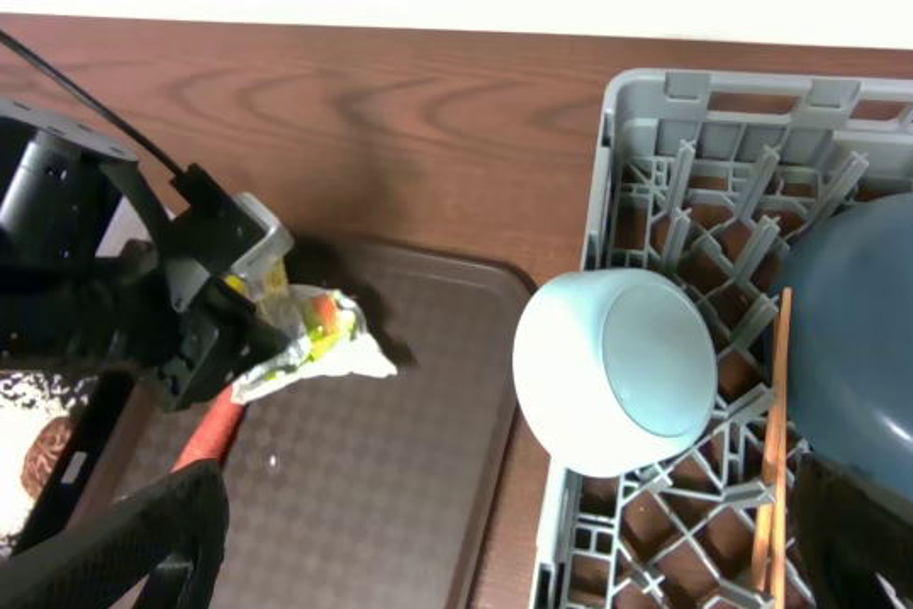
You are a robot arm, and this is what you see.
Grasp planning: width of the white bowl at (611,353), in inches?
The real-world width of the white bowl at (611,353) is close to 4.3 inches.

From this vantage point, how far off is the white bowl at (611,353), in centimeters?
Along the camera's viewing axis, the white bowl at (611,353) is 26.6 centimeters out.

